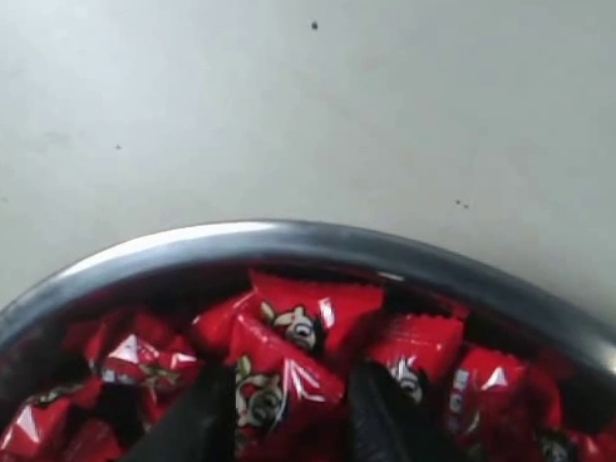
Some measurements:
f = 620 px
### Should the end effector go left or right so it's aligned with the bowl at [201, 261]? Answer in a sentence.
To reach the bowl, the hand has to go left.

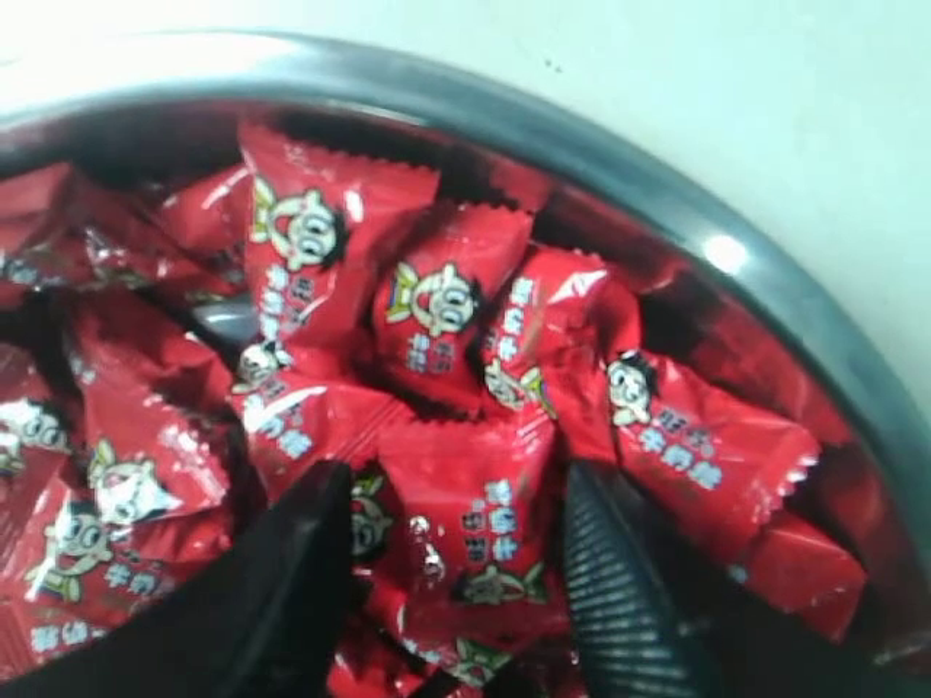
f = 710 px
### Should the end effector go left or right so it's aligned with the bowl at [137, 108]? Answer in a sentence.
To reach the bowl, the hand has to go left.

